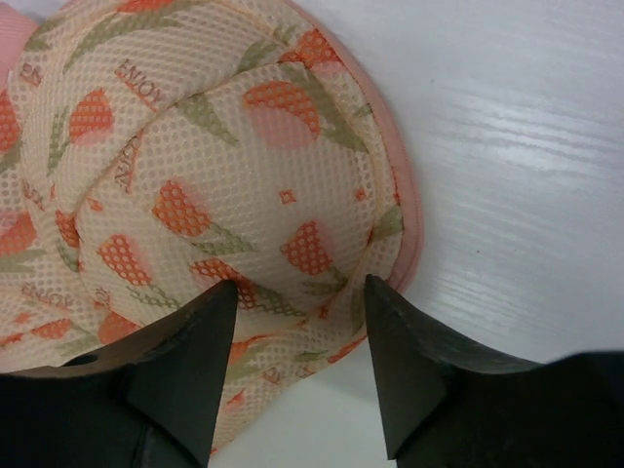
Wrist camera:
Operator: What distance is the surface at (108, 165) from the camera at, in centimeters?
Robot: Approx. 13.2cm
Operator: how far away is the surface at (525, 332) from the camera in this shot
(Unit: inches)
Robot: Approx. 6.4in
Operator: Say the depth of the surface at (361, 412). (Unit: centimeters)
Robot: Approx. 18.8cm
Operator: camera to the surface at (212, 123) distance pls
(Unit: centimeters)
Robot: Approx. 12.7cm
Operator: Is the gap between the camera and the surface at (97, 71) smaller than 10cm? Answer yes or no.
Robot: No
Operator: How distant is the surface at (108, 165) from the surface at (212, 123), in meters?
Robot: Approx. 0.039m
